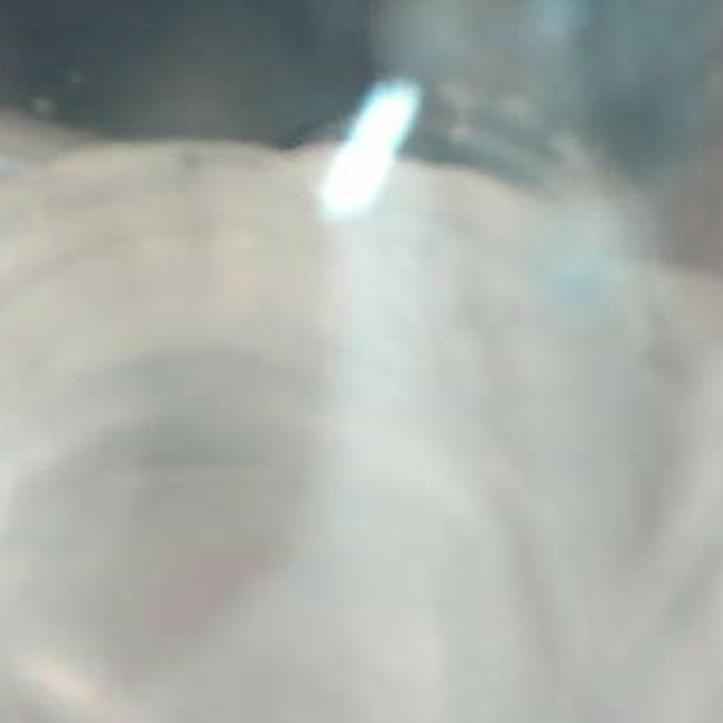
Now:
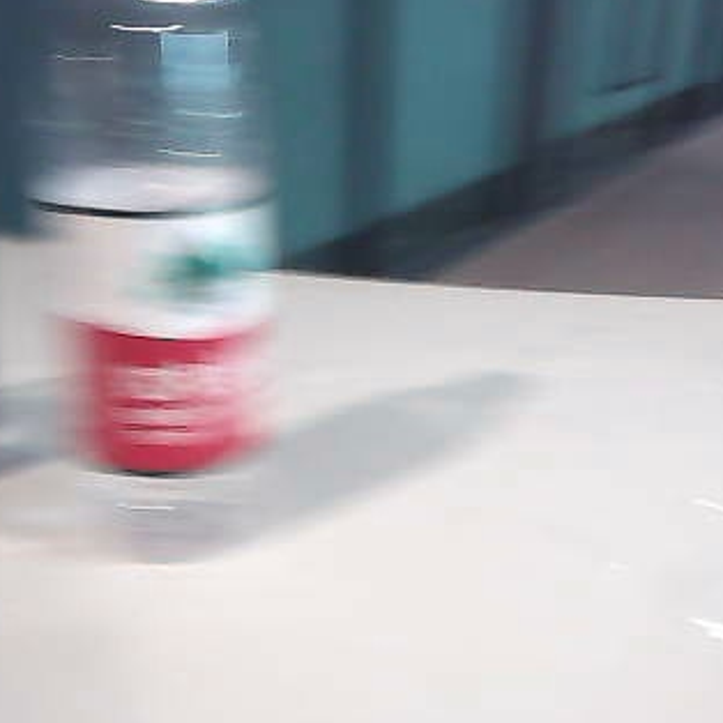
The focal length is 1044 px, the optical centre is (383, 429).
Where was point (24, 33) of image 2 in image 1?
out of view
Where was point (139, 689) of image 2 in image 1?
out of view
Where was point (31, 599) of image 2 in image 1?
out of view
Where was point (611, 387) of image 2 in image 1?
out of view
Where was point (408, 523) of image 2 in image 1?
out of view
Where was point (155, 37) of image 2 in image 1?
out of view
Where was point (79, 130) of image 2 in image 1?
out of view
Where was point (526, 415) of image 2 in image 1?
out of view
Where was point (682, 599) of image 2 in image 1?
out of view
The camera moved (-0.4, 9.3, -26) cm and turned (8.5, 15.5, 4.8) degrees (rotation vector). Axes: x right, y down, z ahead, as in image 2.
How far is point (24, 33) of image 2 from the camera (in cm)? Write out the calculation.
In image 1: out of view, so can't triangulate
Estimated depth ≈ 191.2 cm
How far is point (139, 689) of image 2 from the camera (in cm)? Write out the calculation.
In image 1: out of view, so can't triangulate
Estimated depth ≈ 31.2 cm
